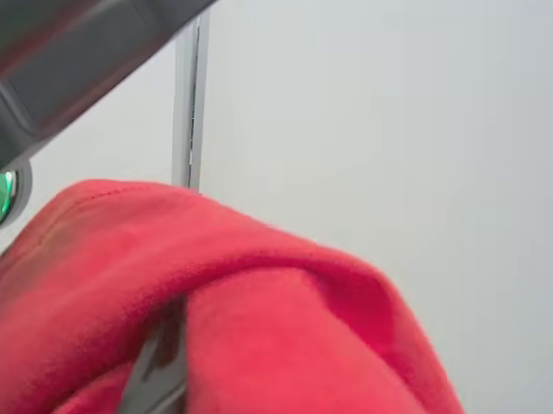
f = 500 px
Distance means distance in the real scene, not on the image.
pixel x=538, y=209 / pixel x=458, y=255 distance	0.12 m
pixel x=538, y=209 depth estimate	0.75 m
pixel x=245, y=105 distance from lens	0.96 m
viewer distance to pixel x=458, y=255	0.80 m
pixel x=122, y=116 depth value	0.81 m
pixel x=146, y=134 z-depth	0.87 m
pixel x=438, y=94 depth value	0.80 m
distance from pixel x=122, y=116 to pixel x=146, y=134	0.07 m
